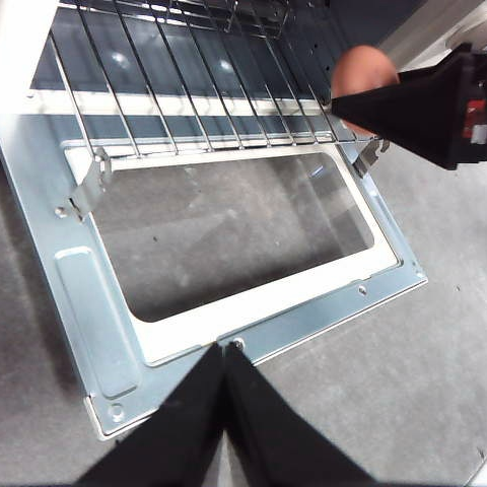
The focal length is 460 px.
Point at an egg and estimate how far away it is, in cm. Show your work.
Location: (361, 72)
Endpoints: (355, 47), (366, 89)
Span in pixels = sqrt((366 - 355)^2 + (89 - 47)^2) = 43 px
Real span ≈ 3.2 cm
Depth = focal length * real span / span in pixels = 460 * 3.2 / 43 = 34.2 cm
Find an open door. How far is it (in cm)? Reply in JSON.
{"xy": [96, 305], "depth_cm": 22.2}
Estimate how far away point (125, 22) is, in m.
0.323
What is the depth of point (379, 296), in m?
0.354
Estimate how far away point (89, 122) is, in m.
0.266
